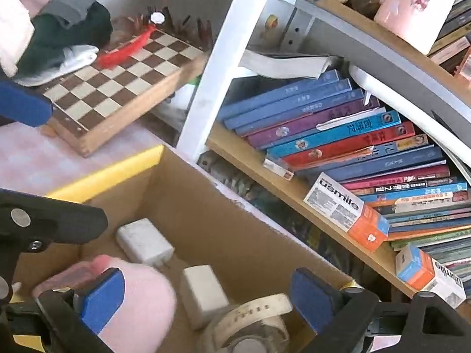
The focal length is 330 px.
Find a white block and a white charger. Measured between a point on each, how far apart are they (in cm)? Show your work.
White block: pixel (205, 295), depth ≈ 30.9 cm
White charger: pixel (144, 242), depth ≈ 35.0 cm
Offset across the image ≈ 7.9 cm
Depth offset = 35.0 - 30.9 = 4.1 cm
Distance = sqrt(offset across the image^2 + depth offset^2) = sqrt(7.9^2 + 4.1^2) = 8.9 cm
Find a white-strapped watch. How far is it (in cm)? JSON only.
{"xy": [253, 320], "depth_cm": 25.2}
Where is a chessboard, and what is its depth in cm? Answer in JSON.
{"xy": [123, 76], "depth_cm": 49.2}
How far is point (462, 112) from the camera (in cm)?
40.1
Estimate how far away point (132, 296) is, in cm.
24.4
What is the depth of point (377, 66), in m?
0.561
